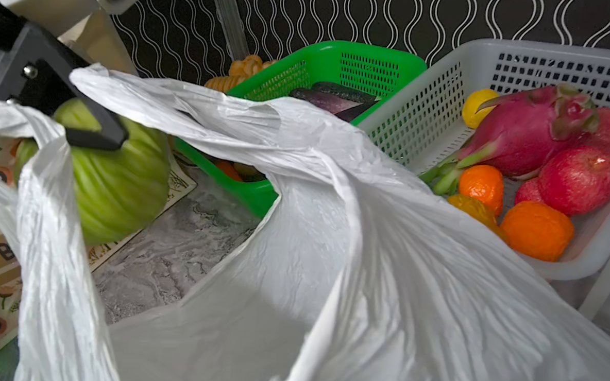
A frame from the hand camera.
What depth does the camera see the green basket near [327, 53] at in centimetres? A rough figure will do. Format: JSON

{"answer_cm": 69}

Need depth of the spot at pixel [22, 46] from the camera. [centimetres] A rough figure will do. Format: JSON

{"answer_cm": 19}

Find the cabbage. Give the pixel, then the depth in centimetres. Format: JSON

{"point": [119, 186], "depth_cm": 21}

